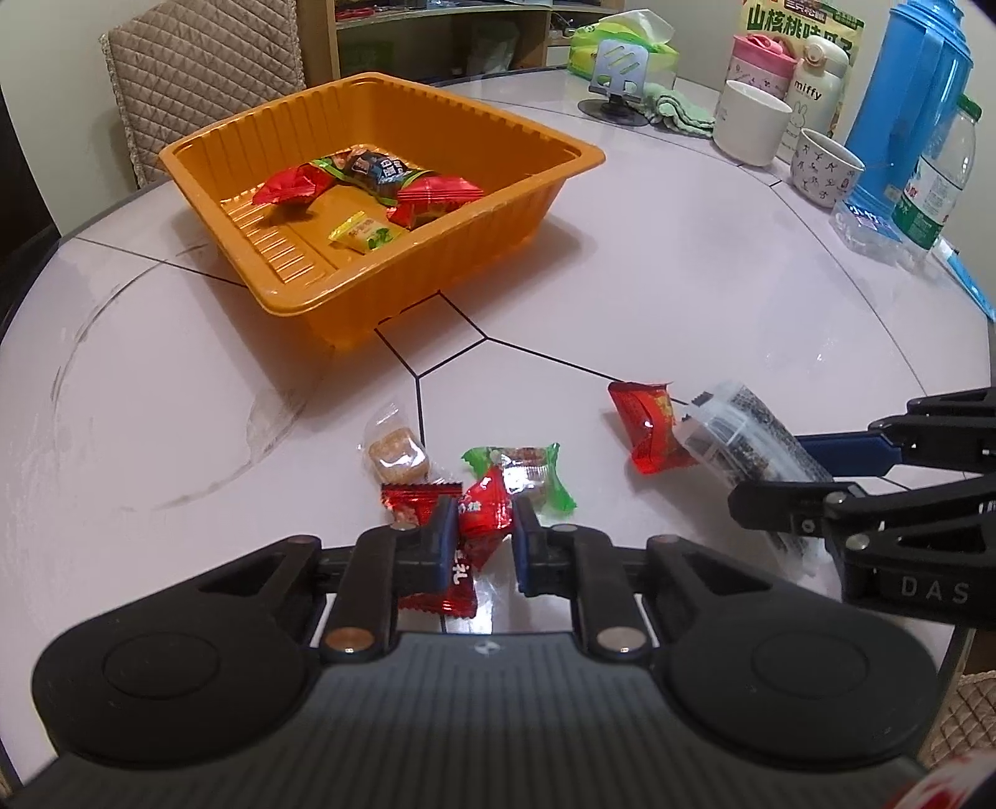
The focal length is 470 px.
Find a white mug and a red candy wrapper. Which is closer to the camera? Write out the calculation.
White mug: pixel (752, 119), depth ≈ 37.9 cm
Red candy wrapper: pixel (645, 408), depth ≈ 20.0 cm
Comparison: 20.0 < 37.9
Answer: red candy wrapper
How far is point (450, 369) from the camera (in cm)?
23.7
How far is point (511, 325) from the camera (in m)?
0.256
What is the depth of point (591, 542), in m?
0.096
